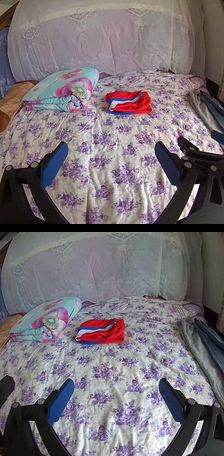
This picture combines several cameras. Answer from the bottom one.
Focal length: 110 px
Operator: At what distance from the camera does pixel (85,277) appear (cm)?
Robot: 65.0 centimetres.
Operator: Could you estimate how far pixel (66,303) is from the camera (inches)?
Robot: 24.6 inches.
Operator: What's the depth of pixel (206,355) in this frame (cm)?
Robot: 34.2 centimetres.
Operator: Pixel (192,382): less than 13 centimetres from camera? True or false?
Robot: False.
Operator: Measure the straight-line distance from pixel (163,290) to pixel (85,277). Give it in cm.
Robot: 57.6 centimetres.
